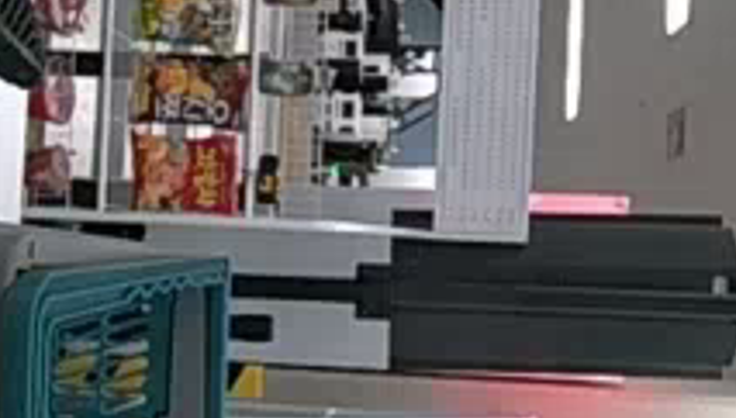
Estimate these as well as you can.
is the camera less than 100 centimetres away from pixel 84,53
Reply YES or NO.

NO

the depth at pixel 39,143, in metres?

Around 1.530 metres

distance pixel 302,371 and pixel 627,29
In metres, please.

Around 3.621 metres

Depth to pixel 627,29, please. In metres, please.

Around 4.880 metres

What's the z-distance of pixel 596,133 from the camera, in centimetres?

Around 521.3 centimetres

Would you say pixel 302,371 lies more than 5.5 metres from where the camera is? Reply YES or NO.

NO

